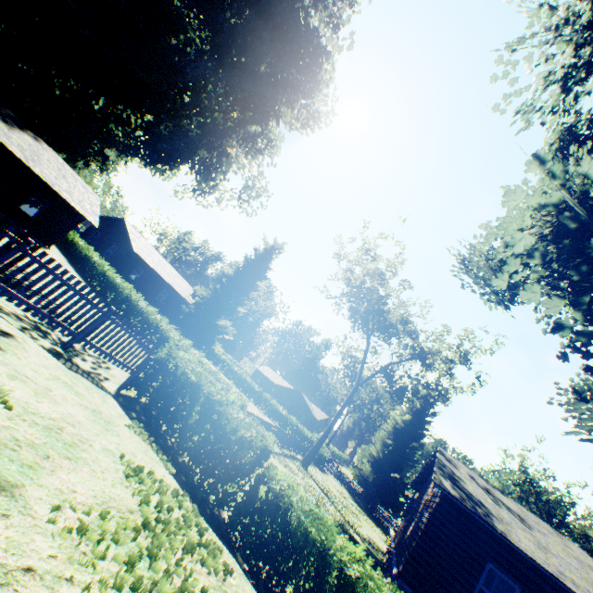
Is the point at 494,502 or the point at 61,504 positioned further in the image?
the point at 494,502

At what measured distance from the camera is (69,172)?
80.4 feet

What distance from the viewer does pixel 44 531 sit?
194 centimetres

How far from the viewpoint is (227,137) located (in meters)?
17.1

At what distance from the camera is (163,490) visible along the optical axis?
382 centimetres

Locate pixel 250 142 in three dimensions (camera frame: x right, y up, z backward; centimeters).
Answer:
(-240, 806, -1550)

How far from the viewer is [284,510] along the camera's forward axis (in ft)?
21.1

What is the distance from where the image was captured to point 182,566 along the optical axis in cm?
262

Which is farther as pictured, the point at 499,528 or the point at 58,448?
the point at 499,528

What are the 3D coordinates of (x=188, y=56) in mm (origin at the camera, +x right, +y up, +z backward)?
(-4852, 10767, -13328)

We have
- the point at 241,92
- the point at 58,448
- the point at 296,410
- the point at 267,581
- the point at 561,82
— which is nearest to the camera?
the point at 58,448

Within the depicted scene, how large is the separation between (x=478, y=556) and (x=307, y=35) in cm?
2427

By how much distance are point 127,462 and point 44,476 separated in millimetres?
1409

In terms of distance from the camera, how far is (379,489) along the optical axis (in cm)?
3350

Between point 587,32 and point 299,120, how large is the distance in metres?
11.7

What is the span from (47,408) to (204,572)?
2569 mm

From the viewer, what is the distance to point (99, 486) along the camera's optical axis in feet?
9.47

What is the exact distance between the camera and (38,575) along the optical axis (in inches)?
62.5

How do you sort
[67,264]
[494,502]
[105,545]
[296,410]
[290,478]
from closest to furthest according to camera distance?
[105,545], [290,478], [494,502], [67,264], [296,410]

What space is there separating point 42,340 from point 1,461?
6.34 m

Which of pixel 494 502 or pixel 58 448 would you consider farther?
pixel 494 502

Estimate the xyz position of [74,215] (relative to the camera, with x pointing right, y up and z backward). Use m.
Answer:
(-16.86, 6.16, -22.53)

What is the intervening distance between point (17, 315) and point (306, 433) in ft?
118
